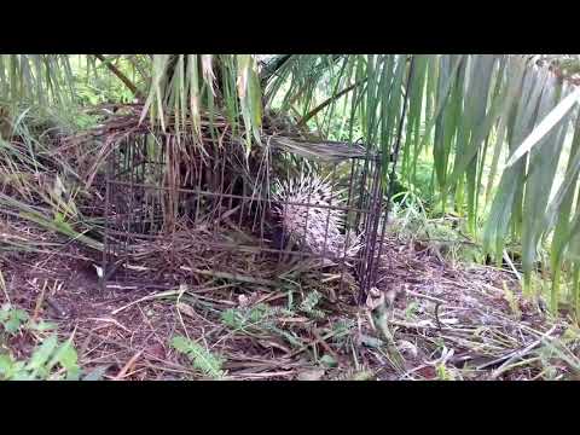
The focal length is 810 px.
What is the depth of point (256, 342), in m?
2.714
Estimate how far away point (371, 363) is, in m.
2.680
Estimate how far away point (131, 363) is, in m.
2.536
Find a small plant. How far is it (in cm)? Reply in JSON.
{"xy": [199, 357], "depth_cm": 252.6}
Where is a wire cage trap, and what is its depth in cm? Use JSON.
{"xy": [245, 202], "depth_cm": 317.9}
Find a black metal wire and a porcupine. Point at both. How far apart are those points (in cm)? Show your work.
Black metal wire: at (390, 181), depth ~ 291.6 cm
Porcupine: at (314, 218), depth ~ 306.0 cm
Offset across the image ~ 30.0 cm
Depth offset = 306.0 - 291.6 = 14.4 cm
Distance = sqrt(offset across the image**2 + depth offset**2) = sqrt(30.0**2 + 14.4**2) = 33.3 cm
